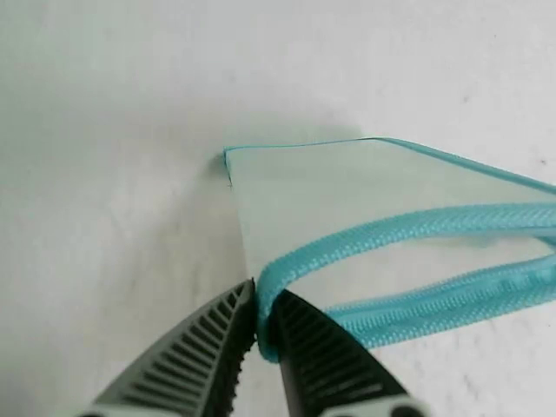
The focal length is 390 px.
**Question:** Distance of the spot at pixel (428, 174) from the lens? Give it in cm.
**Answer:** 30.6 centimeters.

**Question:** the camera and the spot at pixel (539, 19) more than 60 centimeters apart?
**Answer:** No.

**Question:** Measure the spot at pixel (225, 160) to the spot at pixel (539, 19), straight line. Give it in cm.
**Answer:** 32.7 centimeters.

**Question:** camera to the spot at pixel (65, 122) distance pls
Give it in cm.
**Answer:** 30.3 centimeters.

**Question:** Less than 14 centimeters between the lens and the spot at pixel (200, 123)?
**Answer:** No.

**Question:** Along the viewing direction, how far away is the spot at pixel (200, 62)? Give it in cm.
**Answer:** 32.3 centimeters.

